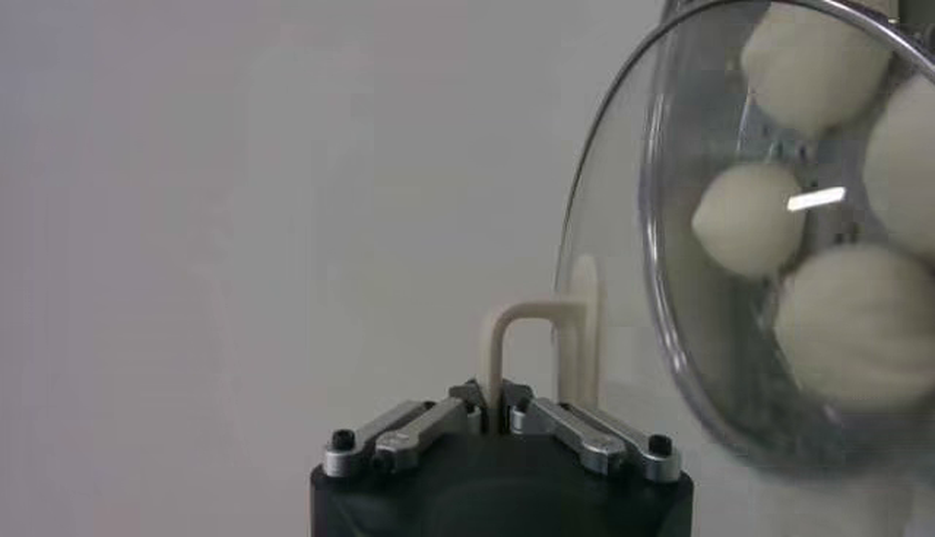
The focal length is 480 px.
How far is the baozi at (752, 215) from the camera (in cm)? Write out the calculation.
True size ≈ 6.4 cm
Opposite edges: (715, 178), (789, 253)
Size in the image = √((789 - 715)² + (253 - 178)²) = 105 px
Depth = focal length · true size / size in the image = 480 · 6.4 / 105 = 29.3 cm
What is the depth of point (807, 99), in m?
0.26
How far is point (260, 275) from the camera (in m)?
0.56
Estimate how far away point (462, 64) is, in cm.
57.9
